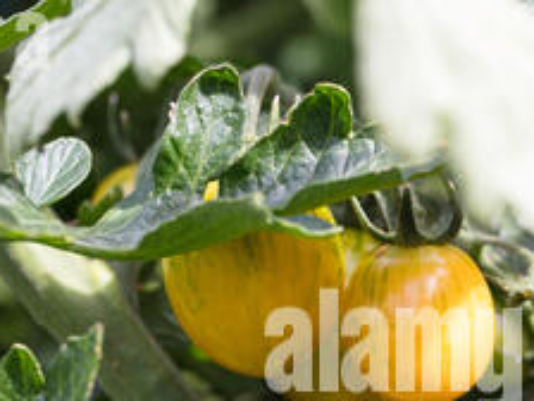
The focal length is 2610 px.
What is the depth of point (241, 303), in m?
0.528
